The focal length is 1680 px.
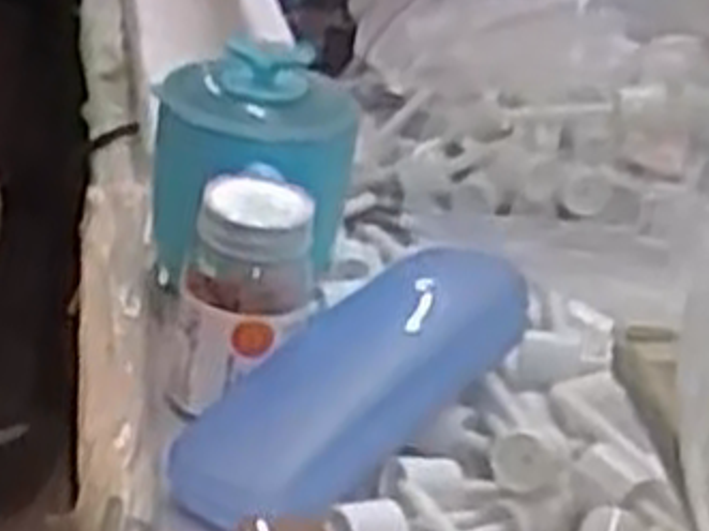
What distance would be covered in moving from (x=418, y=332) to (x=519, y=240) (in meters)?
0.05

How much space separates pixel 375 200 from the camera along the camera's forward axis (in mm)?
800

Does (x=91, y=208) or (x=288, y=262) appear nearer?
(x=288, y=262)

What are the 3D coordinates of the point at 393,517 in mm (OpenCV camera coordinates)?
(12, 81, 545)

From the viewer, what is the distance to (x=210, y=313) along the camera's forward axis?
59.1cm

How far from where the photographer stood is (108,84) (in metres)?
1.07

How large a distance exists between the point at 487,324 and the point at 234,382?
97 mm

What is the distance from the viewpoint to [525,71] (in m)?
0.78

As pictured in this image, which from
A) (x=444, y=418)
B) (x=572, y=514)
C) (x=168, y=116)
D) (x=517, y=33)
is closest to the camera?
(x=572, y=514)

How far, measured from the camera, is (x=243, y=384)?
59.3cm

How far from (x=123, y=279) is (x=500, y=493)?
0.731 feet

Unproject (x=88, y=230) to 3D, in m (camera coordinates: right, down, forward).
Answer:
(-0.121, -0.016, 0.757)

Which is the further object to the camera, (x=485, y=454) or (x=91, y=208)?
(x=91, y=208)

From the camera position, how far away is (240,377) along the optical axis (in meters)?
0.59

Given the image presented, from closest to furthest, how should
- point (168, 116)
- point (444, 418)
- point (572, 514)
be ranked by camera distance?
1. point (572, 514)
2. point (444, 418)
3. point (168, 116)

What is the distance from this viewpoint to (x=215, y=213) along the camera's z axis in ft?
1.93

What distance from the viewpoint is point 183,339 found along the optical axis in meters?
0.60

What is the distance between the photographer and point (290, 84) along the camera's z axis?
679 mm

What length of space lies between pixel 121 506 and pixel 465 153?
32.8 centimetres

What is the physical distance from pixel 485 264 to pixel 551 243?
30 millimetres

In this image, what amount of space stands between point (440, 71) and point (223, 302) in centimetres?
24.0

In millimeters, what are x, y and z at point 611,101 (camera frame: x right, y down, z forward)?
(113, -73, 768)
